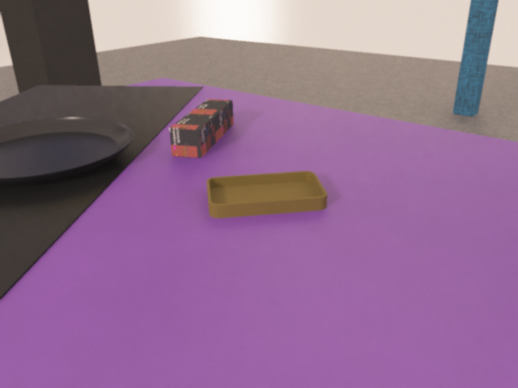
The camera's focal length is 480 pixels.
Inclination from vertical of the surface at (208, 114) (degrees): 89
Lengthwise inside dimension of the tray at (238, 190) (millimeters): 80
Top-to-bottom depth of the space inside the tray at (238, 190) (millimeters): 8
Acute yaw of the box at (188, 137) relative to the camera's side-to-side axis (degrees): 77
